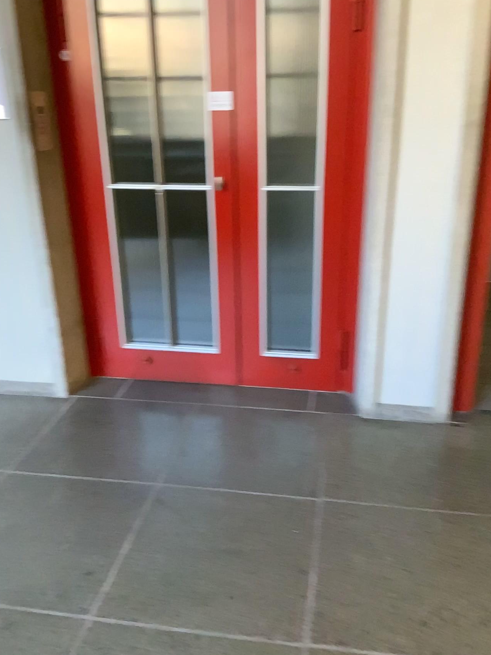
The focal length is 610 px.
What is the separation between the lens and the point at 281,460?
269 cm

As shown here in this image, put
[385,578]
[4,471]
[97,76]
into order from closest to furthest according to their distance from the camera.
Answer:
[385,578], [4,471], [97,76]

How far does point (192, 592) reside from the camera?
6.54 ft

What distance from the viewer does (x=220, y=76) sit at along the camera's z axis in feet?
9.17

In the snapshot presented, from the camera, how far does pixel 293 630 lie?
1.85 m

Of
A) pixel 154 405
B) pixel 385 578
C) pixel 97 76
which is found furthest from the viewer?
pixel 154 405

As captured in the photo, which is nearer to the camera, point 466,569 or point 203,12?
point 466,569

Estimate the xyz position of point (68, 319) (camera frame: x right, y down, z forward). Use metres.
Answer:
(-0.95, -0.05, 3.28)

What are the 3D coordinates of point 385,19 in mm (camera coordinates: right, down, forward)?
(551, -1215, 2404)

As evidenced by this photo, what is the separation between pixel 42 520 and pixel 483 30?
2.58 m

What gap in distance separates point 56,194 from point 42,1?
2.89ft

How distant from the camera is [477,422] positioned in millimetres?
2977

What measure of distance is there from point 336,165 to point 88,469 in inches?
69.4

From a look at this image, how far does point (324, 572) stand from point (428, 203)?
5.16 feet

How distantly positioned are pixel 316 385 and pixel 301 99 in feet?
4.68

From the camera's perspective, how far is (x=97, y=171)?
306 cm

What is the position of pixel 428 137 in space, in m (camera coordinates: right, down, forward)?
(0.77, -0.80, 2.56)

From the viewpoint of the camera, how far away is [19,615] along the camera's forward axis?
1.92 meters

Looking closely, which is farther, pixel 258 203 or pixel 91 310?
pixel 91 310

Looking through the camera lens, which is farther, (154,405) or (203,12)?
(154,405)

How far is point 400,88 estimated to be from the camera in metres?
2.51

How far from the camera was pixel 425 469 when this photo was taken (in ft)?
8.56

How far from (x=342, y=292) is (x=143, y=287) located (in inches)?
41.1
